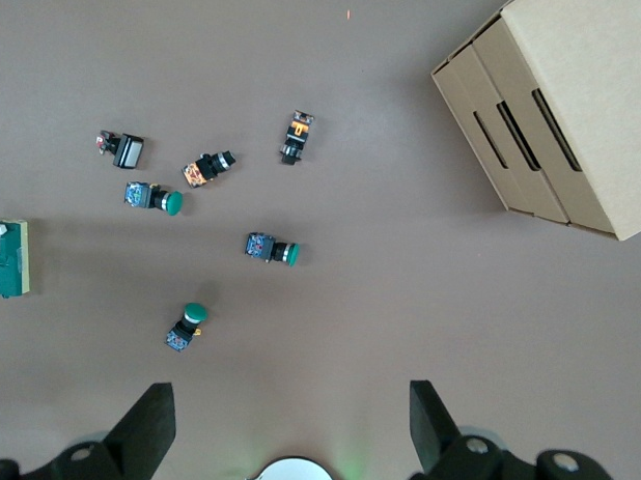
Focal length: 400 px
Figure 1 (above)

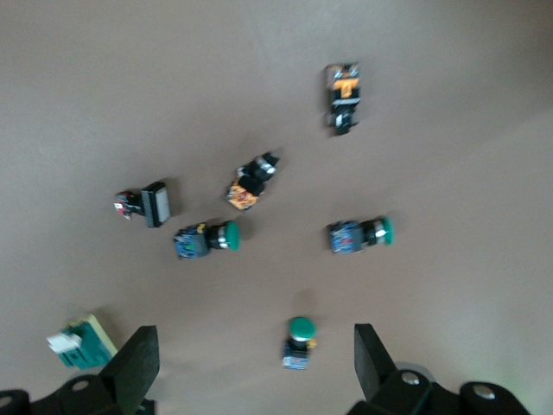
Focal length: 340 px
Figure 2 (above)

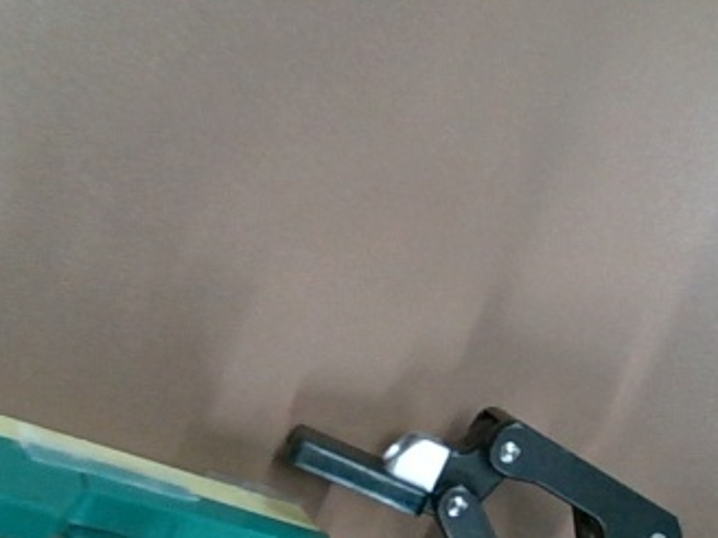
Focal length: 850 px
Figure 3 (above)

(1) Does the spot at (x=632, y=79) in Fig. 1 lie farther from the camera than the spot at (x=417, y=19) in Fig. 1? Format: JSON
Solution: {"answer": false}
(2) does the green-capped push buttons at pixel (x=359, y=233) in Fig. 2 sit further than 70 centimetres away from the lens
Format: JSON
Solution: {"answer": false}
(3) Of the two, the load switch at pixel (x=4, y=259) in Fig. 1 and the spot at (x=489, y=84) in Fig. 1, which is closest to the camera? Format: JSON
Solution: {"answer": "spot at (x=489, y=84) in Fig. 1"}
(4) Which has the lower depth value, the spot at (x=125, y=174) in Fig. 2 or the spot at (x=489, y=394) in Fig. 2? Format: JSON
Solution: {"answer": "spot at (x=489, y=394) in Fig. 2"}
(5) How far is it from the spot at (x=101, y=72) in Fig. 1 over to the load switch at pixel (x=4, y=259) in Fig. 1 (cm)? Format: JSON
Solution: {"answer_cm": 32.9}
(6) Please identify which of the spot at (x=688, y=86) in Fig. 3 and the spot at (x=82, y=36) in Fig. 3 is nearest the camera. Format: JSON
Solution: {"answer": "spot at (x=82, y=36) in Fig. 3"}
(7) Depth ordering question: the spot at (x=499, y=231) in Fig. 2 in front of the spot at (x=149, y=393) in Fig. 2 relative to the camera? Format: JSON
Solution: {"answer": true}
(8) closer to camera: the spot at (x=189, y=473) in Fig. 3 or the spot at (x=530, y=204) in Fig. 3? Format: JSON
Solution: {"answer": "spot at (x=189, y=473) in Fig. 3"}
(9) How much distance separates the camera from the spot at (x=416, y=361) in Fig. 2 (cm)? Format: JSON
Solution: {"answer_cm": 54.4}
